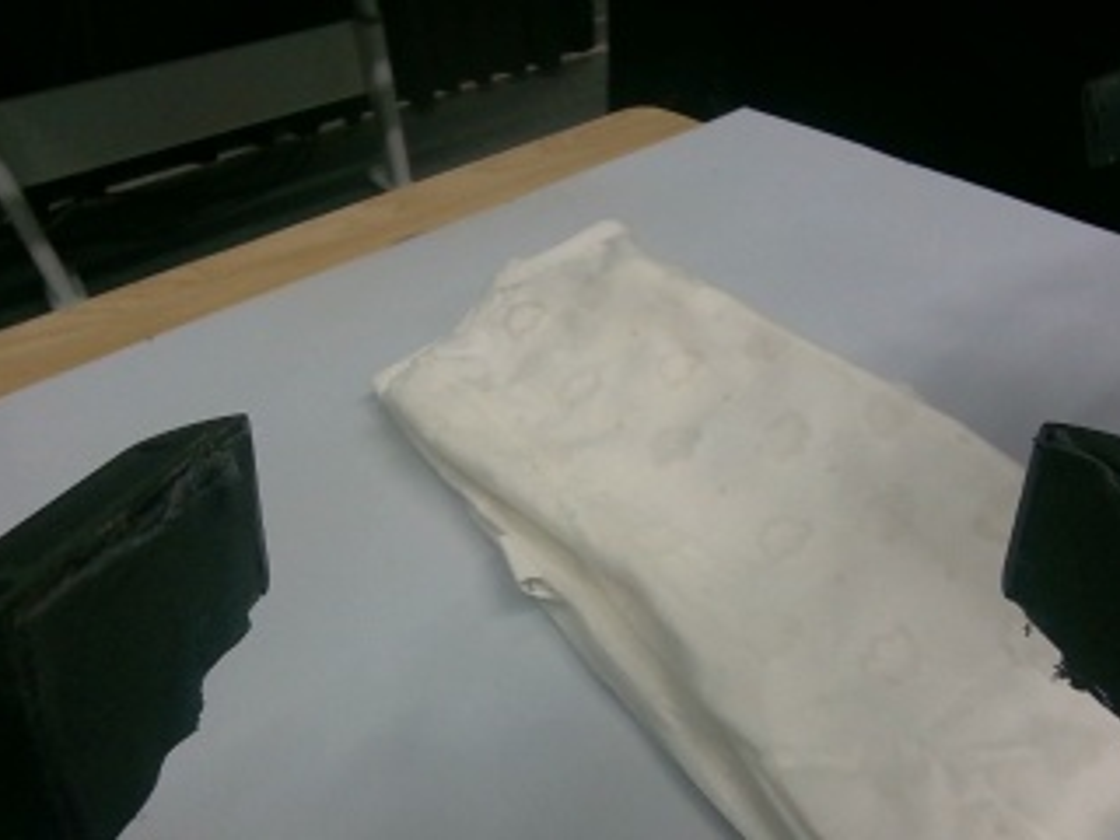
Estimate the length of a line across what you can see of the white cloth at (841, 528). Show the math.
Physical size ≈ 12.8 cm
Opposite edges: (631, 705), (961, 428)
Size in pixels = √((961 - 631)² + (705 - 428)²) = 431 px
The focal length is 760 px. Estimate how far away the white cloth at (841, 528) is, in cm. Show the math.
Distance = focal length × physical size / size in pixels = 760 × 12.8 / 431 = 22.6 cm
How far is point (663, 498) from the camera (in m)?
0.236
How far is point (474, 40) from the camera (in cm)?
221.0
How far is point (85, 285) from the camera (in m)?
1.598
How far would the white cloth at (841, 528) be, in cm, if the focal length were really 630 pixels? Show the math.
Distance = focal length × physical size / size in pixels = 630 × 12.8 / 431 = 18.7 cm
